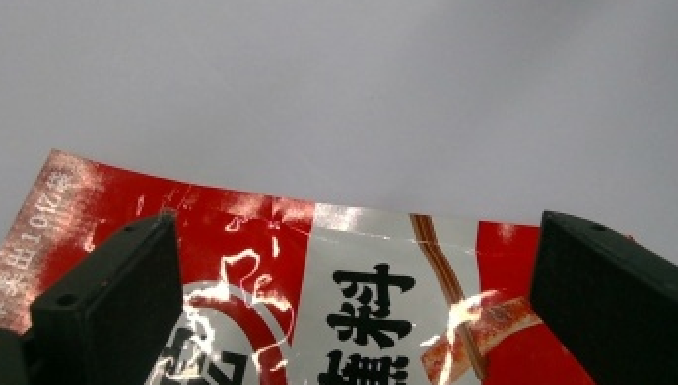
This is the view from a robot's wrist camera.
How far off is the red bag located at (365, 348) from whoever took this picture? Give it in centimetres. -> around 13.1 centimetres
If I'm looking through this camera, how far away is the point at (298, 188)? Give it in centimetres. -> around 16.9 centimetres
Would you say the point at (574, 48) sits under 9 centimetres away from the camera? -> no
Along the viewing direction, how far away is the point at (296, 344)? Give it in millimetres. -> around 135 millimetres
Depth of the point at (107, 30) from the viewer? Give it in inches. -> around 8.3 inches
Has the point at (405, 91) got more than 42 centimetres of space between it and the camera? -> no
